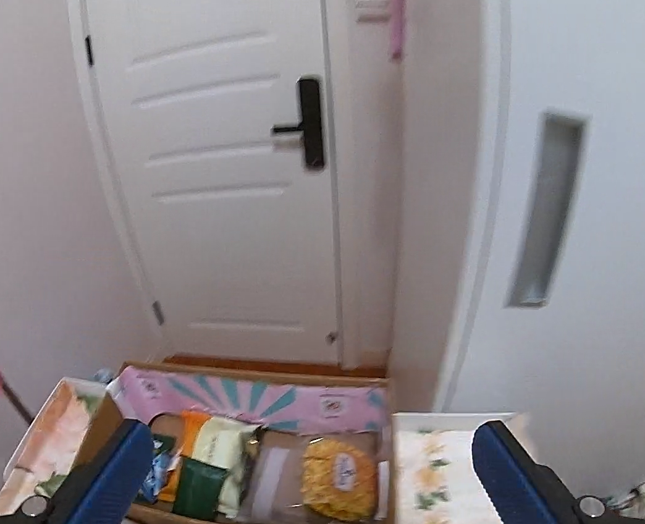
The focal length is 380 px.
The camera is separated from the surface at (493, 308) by 35.6 cm.
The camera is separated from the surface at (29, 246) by 85.3 cm.
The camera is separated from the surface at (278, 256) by 127.5 cm.
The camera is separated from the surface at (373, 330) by 140.7 cm.
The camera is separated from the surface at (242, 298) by 138.8 cm.
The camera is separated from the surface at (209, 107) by 103.6 cm.
